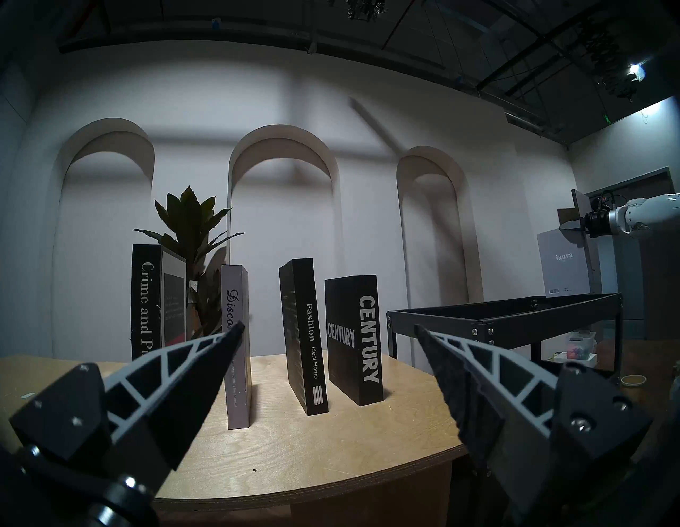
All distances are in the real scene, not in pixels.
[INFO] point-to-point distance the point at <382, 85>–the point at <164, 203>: 206 centimetres.
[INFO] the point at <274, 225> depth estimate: 193 centimetres.
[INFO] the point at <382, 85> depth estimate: 219 centimetres.
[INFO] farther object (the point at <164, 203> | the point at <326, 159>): The point at <326, 159>.
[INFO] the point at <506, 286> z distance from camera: 226 centimetres.
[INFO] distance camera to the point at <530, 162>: 302 centimetres.
